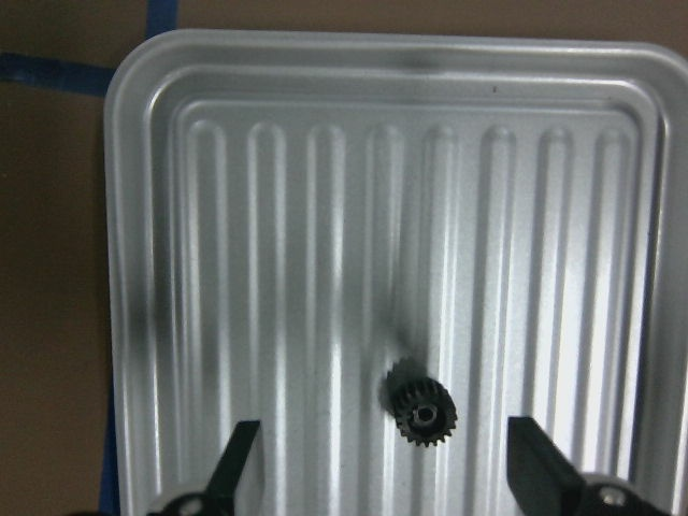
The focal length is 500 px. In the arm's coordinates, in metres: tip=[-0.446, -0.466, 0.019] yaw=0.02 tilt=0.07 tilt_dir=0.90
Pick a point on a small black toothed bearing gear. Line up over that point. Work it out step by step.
Small black toothed bearing gear: pixel (424, 409)
Where the gripper would land: (375, 409)
Gap right in the picture ≈ 0.016 m
Gap up in the picture ≈ 0.003 m
Picture right, in the arm's axes = (cos(yaw), sin(yaw)) = (cos(0.02), sin(0.02)) = (1.000, 0.020)
Picture up, in the arm's axes = (-sin(yaw), cos(yaw)) = (-0.020, 1.000)
Move = gap right * picture right + gap up * picture up = 0.016 * (1.000, 0.020) + 0.003 * (-0.020, 1.000) = (0.016, 0.003) m
New position = tip + move = (-0.446, -0.466) + (0.016, 0.003) = (-0.430, -0.463) m
Distance to move = sqrt(0.016^2 + 0.003^2) = 0.016 m
Lined up before the move (within 0.02 m)? 0.016 < 0.02, so yes
